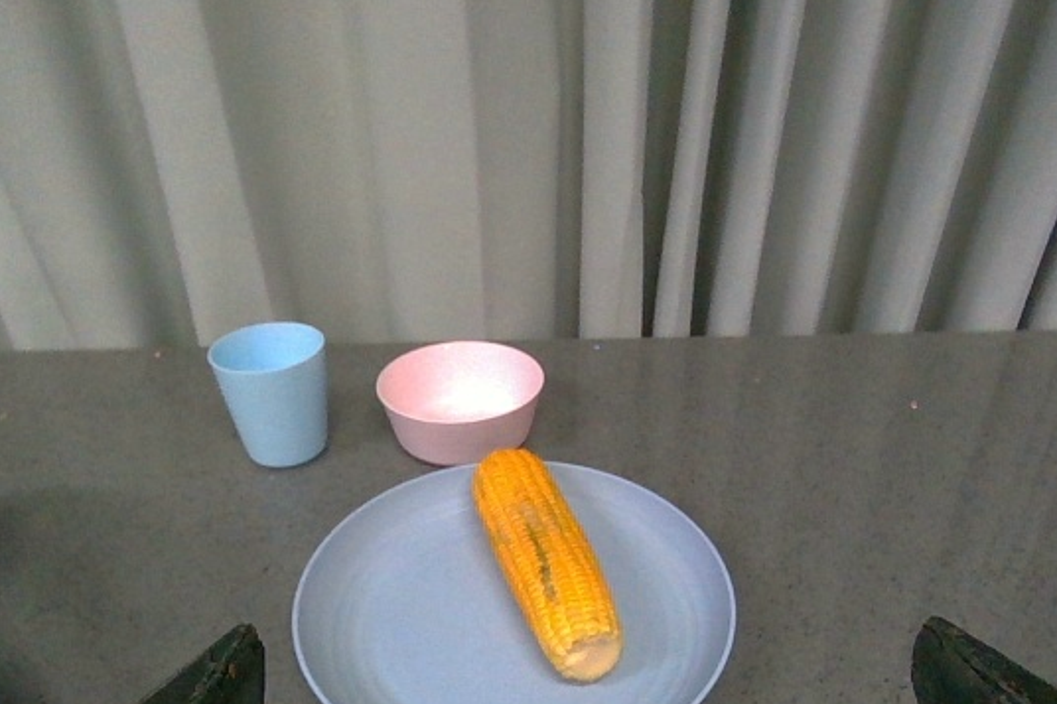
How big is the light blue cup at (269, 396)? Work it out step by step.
True size: about 10.0 cm
Edges: (264, 325), (274, 466)
Size in pixels = sqrt((274 - 264)^2 + (466 - 325)^2) = 141 px
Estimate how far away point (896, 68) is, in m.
0.611
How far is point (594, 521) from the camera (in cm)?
46.3
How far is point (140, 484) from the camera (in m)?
0.532
